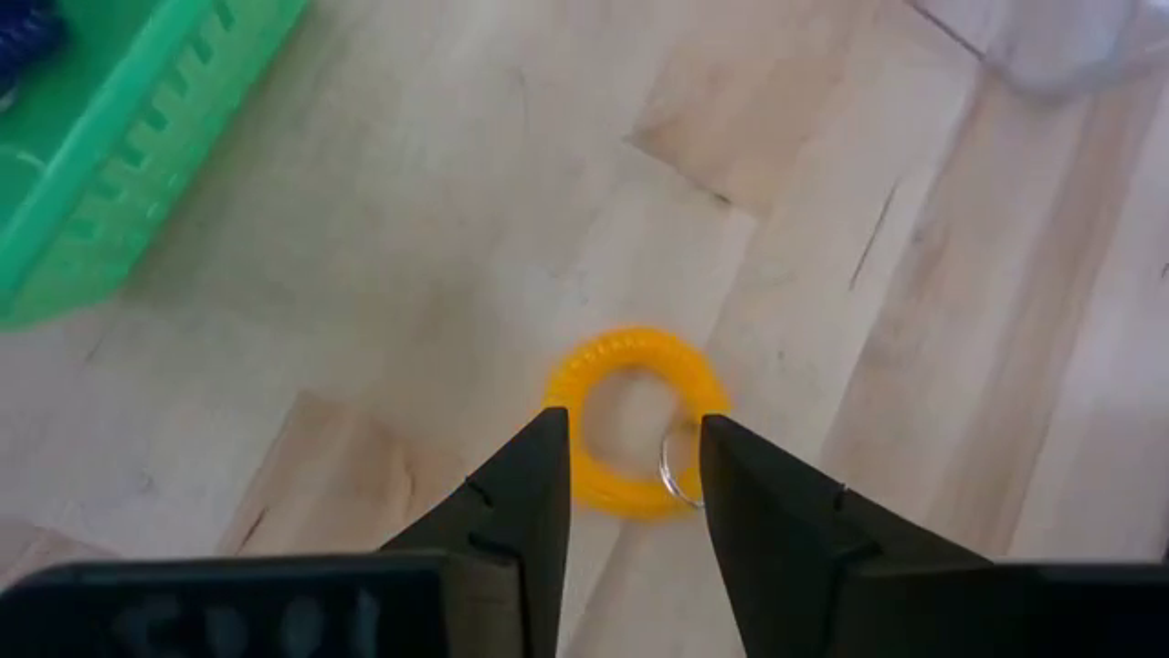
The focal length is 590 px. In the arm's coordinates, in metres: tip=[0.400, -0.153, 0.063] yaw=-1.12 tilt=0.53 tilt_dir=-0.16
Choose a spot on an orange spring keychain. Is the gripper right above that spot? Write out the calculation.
Orange spring keychain: at (634, 421)
Spot straight below the gripper: (556, 416)
Error right in the picture ≈ 0.024 m
Error up in the picture ≈ -0.001 m
Picture right, in the arm's axes = (cos(yaw), sin(yaw)) = (cos(-1.12), sin(-1.12)) = (0.436, -0.900)
Picture up, in the arm's axes = (-sin(yaw), cos(yaw)) = (0.900, 0.436)
Move = error right * picture right + error up * picture up = 0.024 * (0.436, -0.900) + (-0.001) * (0.900, 0.436) = (0.010, -0.022) m
Goal = tip + move = (0.400, -0.153) + (0.010, -0.022) = (0.410, -0.175) m
Distance to move = sqrt(0.010^2 + (-0.022)^2) = 0.024 m
Lined up (within 0.02 m)? 0.024 >= 0.02, so no
